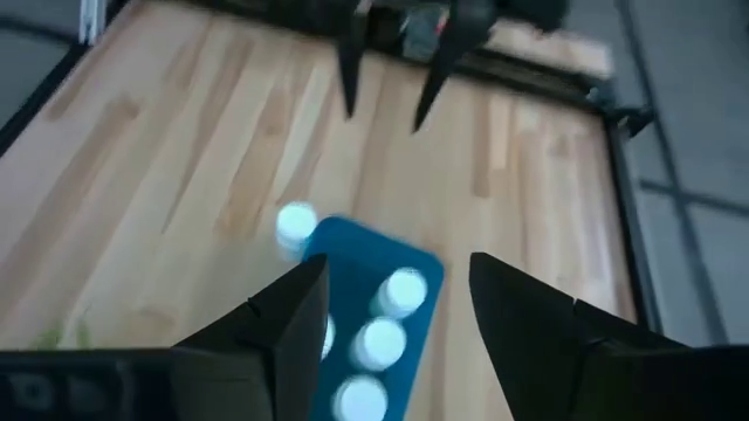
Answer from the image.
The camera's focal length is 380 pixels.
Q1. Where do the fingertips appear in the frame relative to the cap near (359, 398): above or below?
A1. above

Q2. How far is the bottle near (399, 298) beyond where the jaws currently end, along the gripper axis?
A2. about 187 mm

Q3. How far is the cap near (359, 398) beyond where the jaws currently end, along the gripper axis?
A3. about 122 mm

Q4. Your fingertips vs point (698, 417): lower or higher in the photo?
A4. higher

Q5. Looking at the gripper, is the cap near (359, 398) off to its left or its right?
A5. left

